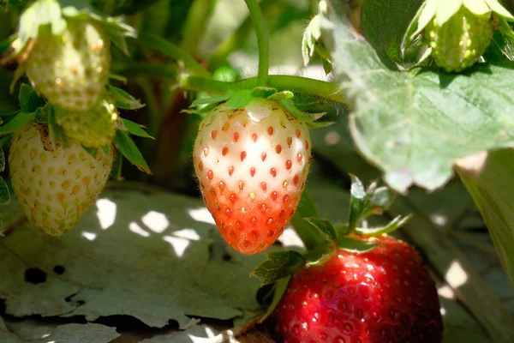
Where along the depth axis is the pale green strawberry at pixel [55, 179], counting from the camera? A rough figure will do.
9 in
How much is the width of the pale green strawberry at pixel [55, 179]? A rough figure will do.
1 in
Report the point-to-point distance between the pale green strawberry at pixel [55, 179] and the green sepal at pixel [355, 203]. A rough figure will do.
3 in
